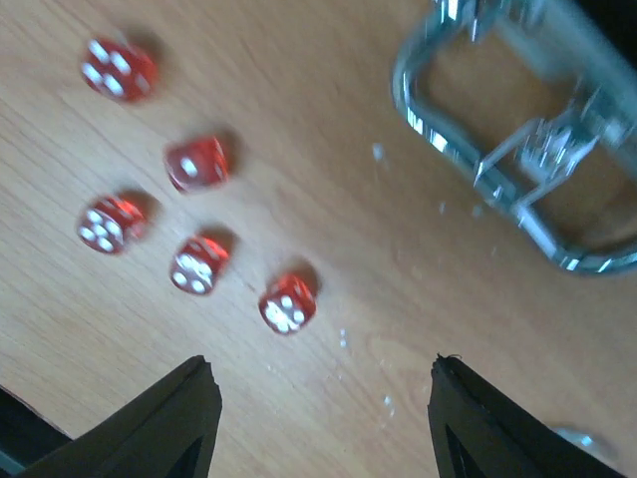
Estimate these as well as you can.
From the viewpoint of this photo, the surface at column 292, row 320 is 5.5 inches away.
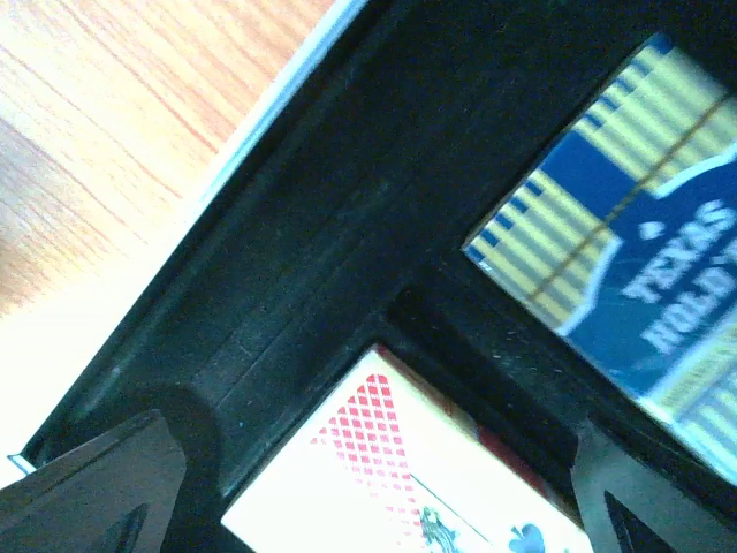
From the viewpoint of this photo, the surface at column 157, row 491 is 3.3 inches away.
